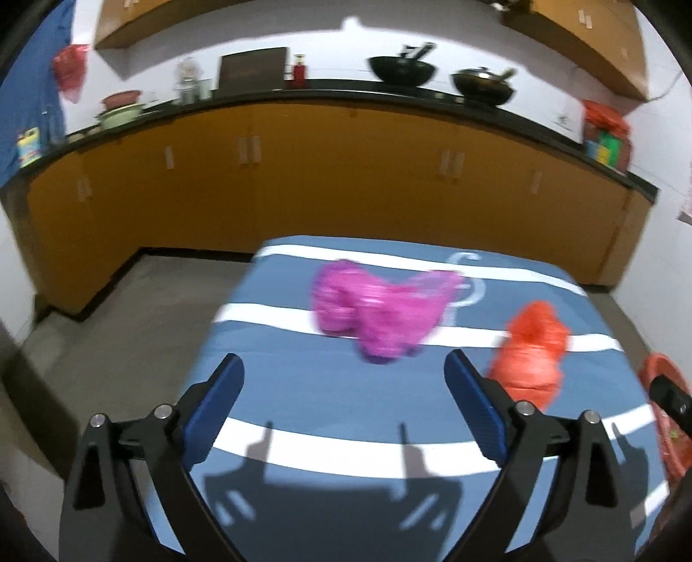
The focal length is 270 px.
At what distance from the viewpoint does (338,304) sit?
0.800 feet

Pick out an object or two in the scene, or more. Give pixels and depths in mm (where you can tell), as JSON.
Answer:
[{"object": "red basket", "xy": [666, 444]}, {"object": "crumpled orange plastic bag", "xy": [534, 352], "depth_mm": 162}, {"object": "crumpled pink plastic bag", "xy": [381, 316], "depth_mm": 224}]

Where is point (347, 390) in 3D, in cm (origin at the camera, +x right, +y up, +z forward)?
(0.1, -9.1, 21.0)

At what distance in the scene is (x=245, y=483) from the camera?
0.448 ft

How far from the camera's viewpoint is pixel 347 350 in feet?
0.800

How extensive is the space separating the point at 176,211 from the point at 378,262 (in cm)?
112.0

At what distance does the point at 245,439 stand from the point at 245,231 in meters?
1.058

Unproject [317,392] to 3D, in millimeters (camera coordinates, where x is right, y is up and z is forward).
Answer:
(-23, -92, 206)

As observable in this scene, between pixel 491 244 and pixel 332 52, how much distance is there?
1288 millimetres

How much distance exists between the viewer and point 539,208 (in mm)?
933

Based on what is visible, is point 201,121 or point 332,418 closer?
point 332,418

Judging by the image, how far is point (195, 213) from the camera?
105.2 centimetres

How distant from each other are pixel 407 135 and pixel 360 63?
699 mm

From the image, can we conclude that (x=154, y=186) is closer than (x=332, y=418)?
No

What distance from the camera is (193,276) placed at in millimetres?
1141

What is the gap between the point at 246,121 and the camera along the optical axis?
818 millimetres

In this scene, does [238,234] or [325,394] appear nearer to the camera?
[325,394]

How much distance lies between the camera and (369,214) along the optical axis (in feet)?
3.383
